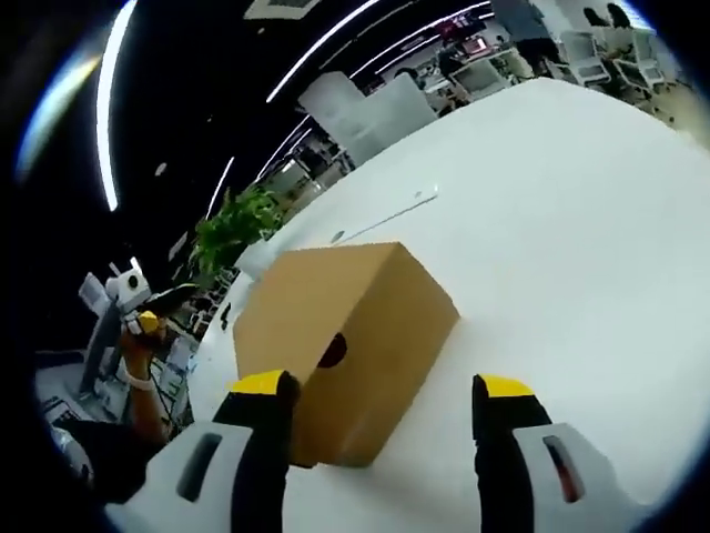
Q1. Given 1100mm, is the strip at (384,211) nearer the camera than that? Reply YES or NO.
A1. YES

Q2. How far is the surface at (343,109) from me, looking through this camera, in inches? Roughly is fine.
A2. around 174in

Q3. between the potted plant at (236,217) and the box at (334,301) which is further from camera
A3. the potted plant

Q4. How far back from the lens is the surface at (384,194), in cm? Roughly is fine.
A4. around 50cm

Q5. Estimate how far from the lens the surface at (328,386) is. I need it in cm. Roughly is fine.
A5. around 12cm

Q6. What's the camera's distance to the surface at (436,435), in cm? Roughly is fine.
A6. around 13cm

